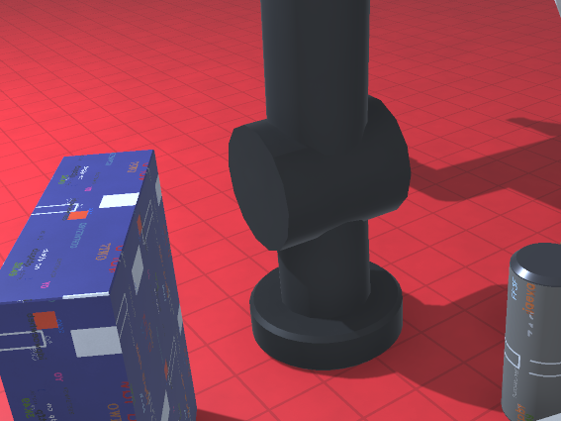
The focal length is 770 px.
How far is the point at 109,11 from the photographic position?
1.923 metres

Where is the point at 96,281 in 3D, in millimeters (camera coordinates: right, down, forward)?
(-87, 34, 372)

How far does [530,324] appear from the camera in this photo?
518mm

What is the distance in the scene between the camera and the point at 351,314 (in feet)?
2.134

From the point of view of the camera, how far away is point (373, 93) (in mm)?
1239

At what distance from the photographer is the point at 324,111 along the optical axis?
21.97 inches

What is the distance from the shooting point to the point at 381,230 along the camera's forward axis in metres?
0.843

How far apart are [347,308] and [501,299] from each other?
16.0cm

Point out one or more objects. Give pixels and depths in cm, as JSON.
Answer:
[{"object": "box", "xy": [96, 332], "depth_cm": 37.1}, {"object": "can", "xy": [544, 332], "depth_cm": 51.5}]

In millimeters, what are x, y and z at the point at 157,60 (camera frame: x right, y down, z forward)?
(-237, -289, 1500)

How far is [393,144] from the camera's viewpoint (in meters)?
0.599

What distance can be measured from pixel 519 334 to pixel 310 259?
17.6 centimetres

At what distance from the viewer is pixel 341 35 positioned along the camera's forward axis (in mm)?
532
